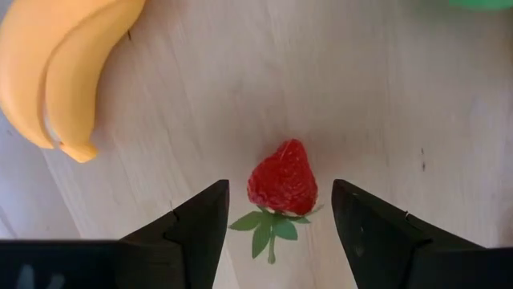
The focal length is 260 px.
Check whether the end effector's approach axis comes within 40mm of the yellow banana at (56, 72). no
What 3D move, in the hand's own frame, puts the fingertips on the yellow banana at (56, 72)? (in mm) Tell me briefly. It's 88mm to the left, 49mm up and 6mm forward.
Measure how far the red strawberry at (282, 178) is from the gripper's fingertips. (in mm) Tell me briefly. I'd put it at 10mm.
